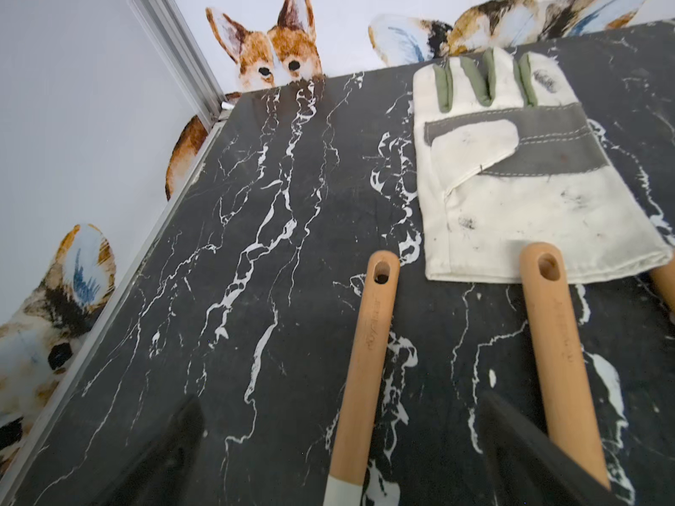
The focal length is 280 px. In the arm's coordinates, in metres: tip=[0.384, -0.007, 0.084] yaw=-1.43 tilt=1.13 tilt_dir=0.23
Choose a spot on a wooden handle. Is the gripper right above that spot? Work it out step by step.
Wooden handle: at (373, 334)
Going straight down, the gripper lands at: (366, 431)
Offset right in the picture ≈ 0.007 m
Offset up in the picture ≈ 0.044 m
Picture right, in the arm's axes = (cos(yaw), sin(yaw)) = (cos(-1.43), sin(-1.43)) = (0.140, -0.990)
Picture up, in the arm's axes = (-sin(yaw), cos(yaw)) = (0.990, 0.140)
Move = offset right * picture right + offset up * picture up = 0.007 * (0.140, -0.990) + 0.044 * (0.990, 0.140) = (0.045, -0.001) m
Goal = tip + move = (0.384, -0.007) + (0.045, -0.001) = (0.429, -0.008) m
Distance to move = sqrt(0.045^2 + (-0.001)^2) = 0.045 m
Lined up (within 0.02 m)? 0.045 >= 0.02, so no
